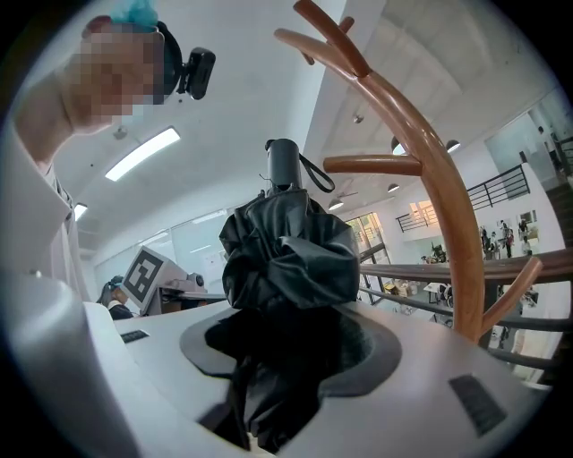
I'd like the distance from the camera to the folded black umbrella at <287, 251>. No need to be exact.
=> 83 mm
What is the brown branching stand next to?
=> The brown branching stand is next to a railing.
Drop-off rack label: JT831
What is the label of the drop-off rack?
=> JT831
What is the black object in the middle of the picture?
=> It is a folded umbrella.
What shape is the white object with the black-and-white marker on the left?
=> It is shaped like a cube.
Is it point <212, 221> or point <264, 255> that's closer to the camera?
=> Point <264, 255>
